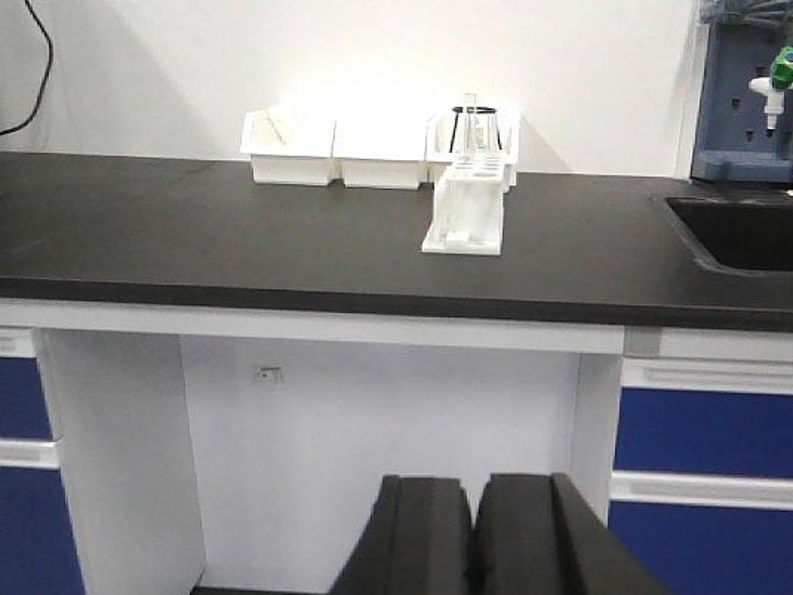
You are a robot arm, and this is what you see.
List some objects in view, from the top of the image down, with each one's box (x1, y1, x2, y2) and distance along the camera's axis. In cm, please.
white plastic bin: [240, 104, 338, 185], 132.1 cm
white plastic bin: [425, 105, 520, 191], 123.4 cm
white plastic bin: [334, 111, 428, 190], 123.9 cm
white power outlet: [252, 365, 285, 384], 122.1 cm

